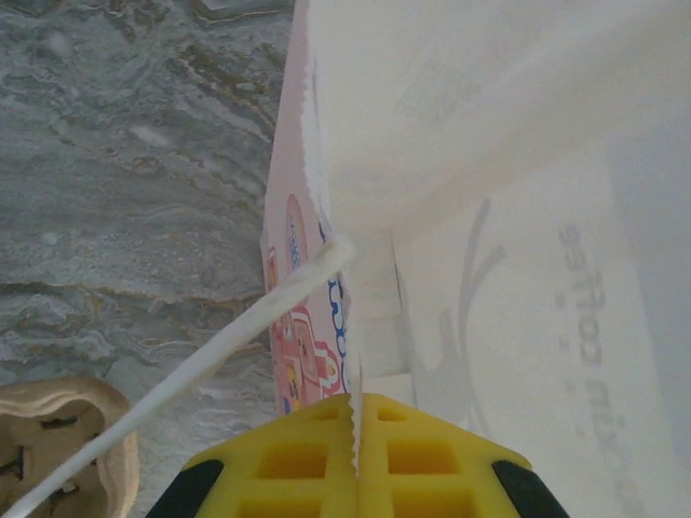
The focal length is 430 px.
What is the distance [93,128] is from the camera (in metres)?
0.353

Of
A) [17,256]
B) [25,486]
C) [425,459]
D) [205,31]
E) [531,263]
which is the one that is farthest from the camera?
[205,31]

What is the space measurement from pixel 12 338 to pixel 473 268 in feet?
1.117

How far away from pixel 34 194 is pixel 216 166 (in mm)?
143

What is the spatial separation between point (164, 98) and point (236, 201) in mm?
112

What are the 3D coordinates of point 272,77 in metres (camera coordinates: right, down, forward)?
(-0.074, -0.172, 0.398)

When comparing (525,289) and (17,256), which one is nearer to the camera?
(525,289)

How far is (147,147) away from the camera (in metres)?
0.360

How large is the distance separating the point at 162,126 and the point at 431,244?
0.252 metres

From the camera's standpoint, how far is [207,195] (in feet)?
1.192

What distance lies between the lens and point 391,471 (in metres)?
0.070

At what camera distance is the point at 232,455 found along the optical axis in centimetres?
6.4

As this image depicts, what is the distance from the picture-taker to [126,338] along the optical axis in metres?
0.329

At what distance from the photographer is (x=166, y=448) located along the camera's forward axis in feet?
1.052

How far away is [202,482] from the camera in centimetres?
5.7

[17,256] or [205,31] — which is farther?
[205,31]

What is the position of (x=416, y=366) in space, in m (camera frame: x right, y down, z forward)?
(0.050, 0.081, 0.323)

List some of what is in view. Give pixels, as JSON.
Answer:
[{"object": "white paper bag", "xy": [486, 216]}]
